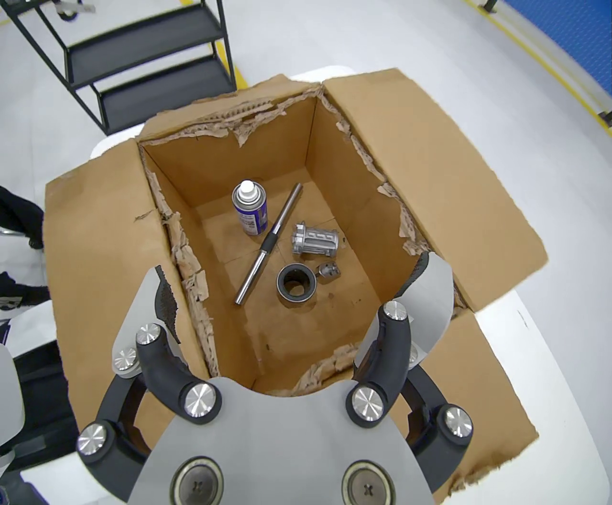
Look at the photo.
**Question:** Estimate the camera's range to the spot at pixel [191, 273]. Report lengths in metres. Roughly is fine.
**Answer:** 0.22

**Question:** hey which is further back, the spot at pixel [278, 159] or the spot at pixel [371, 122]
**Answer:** spot at pixel [278, 159]

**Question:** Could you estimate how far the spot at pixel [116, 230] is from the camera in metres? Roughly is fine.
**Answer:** 0.21

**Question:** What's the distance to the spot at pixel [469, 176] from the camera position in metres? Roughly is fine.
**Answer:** 0.23

